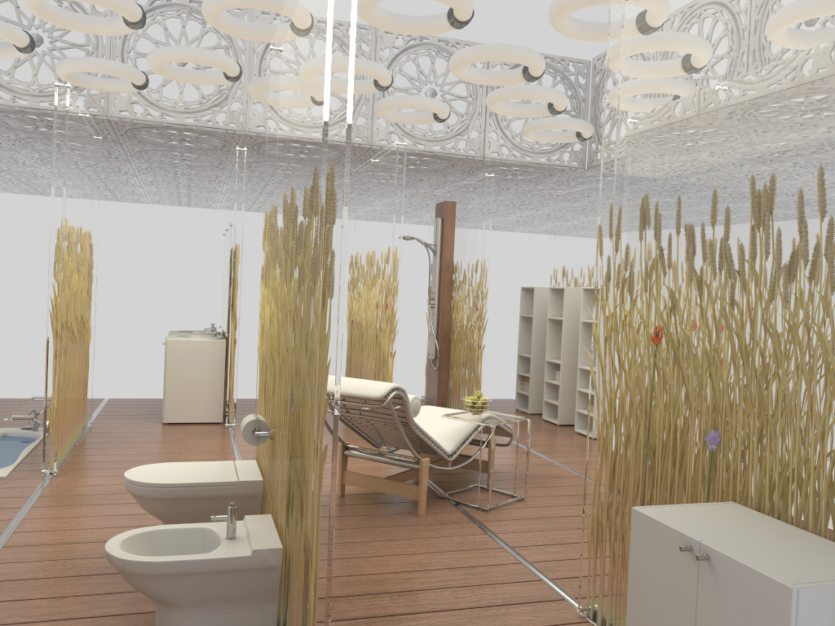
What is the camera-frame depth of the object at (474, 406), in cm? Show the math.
Edge pixels: (463, 404), (488, 404)
True span parallel to the image plane ≈ 16.0 cm
Apparent span = 488 - 463 = 25 px
Focal length ≈ 720 px
Distance = focal length · true span / apparent span = 720 · 16.0 / 25 = 460.8 cm
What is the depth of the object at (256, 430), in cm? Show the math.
Edge pixels: (246, 416), (263, 443)
True span parallel to the image plane ≈ 14.1 cm
Apparent span = √((263 - 246)² + (443 - 416)²) = 32 px
Distance = focal length · true span / apparent span = 720 · 14.1 / 32 = 317.2 cm
